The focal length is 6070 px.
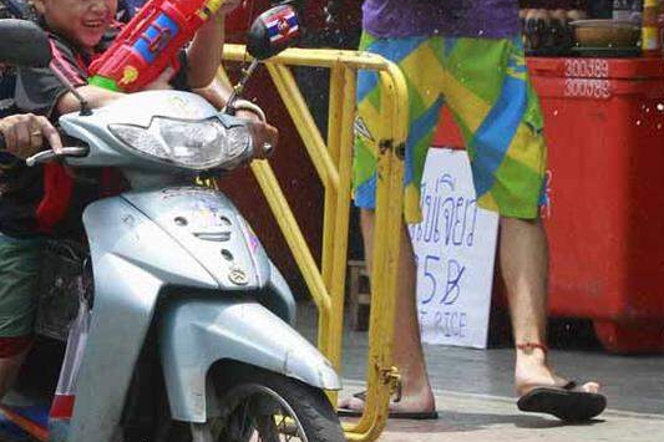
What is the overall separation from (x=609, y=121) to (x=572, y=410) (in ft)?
8.93

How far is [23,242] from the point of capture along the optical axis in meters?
12.3

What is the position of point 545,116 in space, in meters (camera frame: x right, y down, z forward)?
(0.68, -0.34, 19.51)

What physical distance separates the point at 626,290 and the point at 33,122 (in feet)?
24.6

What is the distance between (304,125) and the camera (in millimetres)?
15257

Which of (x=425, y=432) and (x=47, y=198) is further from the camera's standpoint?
(x=425, y=432)

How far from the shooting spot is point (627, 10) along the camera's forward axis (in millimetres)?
19706

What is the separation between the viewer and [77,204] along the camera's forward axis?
40.4 feet

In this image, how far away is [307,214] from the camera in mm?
18814

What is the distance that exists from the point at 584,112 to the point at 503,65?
2864mm

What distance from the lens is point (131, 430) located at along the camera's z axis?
12.0m

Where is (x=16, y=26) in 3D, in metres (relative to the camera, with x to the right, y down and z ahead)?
(-0.60, -0.37, 11.52)

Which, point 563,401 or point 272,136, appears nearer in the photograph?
point 272,136

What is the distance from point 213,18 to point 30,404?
874mm

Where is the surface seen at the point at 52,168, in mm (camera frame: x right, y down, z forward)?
(-555, -104, 12081)

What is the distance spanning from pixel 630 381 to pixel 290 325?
6523mm

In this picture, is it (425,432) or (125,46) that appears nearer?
(125,46)

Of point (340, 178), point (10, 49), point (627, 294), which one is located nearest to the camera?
point (10, 49)

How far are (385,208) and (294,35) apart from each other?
8.24 feet

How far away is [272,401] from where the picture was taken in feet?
37.7

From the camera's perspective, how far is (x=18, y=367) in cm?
1227

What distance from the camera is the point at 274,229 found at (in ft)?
68.9

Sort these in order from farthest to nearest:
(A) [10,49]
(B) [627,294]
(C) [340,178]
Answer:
1. (B) [627,294]
2. (C) [340,178]
3. (A) [10,49]
